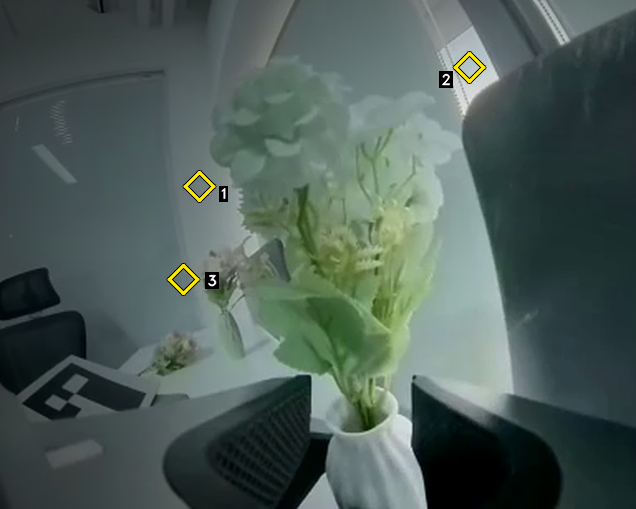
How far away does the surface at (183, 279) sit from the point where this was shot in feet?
It's 4.2 feet away.

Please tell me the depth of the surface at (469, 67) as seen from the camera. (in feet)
Around 0.9 feet.

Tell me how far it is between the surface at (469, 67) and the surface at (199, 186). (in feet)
Just about 4.4 feet.

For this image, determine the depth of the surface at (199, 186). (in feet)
It's 4.3 feet away.

